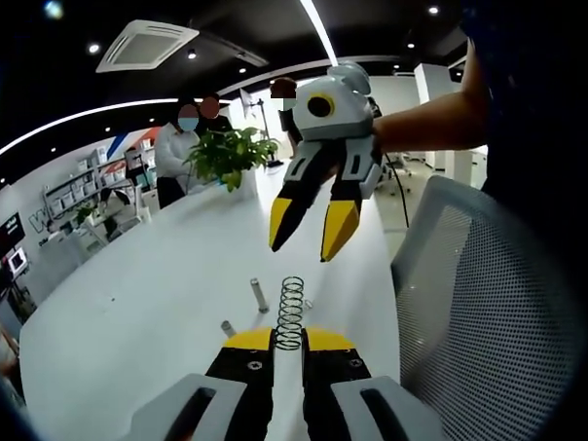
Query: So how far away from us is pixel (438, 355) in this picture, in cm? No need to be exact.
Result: Close to 15 cm.
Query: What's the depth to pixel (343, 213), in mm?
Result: 163 mm or so.
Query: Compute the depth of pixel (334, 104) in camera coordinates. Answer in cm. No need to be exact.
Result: 18 cm.
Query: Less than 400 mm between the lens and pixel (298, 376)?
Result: yes
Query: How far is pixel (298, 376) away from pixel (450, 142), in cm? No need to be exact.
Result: Roughly 38 cm.
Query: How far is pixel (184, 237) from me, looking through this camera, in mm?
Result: That's 611 mm.
